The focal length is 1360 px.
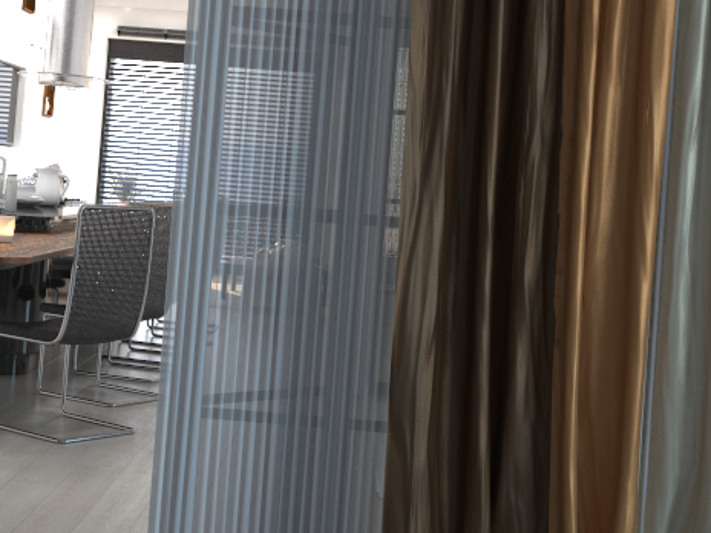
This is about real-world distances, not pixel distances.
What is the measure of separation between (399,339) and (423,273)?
158 mm

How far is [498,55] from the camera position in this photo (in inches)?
122

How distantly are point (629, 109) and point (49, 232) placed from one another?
4.85 metres

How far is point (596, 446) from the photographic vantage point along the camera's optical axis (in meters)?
3.21

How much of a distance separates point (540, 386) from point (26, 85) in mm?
11692

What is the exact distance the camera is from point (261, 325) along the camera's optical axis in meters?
3.24

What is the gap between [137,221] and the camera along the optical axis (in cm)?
604

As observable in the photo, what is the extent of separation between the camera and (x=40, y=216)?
24.0ft

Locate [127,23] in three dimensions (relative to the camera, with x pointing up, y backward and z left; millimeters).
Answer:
(2880, -15907, 2708)

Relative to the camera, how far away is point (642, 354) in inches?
123

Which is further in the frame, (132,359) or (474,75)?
(132,359)

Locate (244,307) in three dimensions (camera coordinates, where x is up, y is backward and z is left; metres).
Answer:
(-0.10, -3.27, 0.27)

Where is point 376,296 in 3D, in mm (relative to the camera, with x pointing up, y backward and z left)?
(-69, -3237, -48)

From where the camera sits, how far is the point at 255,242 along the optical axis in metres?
3.23

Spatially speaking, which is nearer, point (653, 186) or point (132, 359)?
point (653, 186)

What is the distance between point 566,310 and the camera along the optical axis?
3144 millimetres

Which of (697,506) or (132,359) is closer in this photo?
(697,506)

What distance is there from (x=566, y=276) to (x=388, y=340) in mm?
445

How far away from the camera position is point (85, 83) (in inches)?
397

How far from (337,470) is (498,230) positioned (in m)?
0.68

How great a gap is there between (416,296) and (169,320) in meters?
0.62
